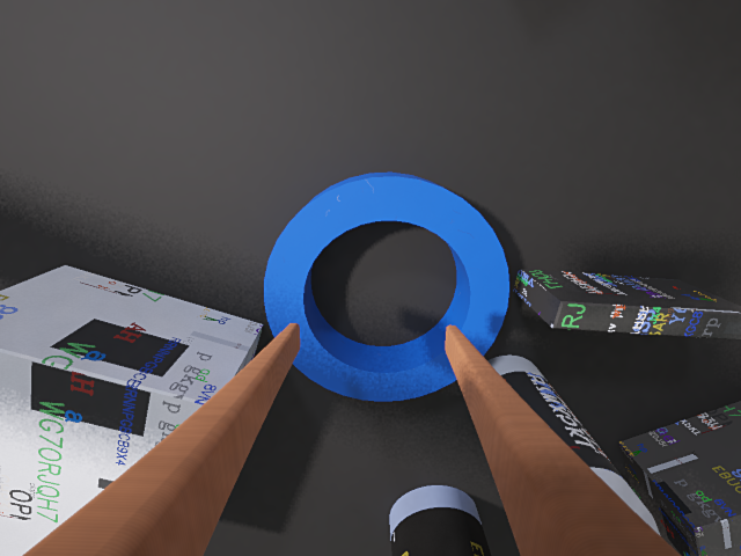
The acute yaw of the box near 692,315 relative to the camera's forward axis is 83 deg.
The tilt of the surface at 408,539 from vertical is 0 deg.
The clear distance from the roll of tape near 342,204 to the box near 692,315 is 13 millimetres.
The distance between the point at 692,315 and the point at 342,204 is 152 millimetres.
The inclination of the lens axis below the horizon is 69 deg.
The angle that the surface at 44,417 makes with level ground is 0 deg.
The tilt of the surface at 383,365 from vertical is 0 deg.
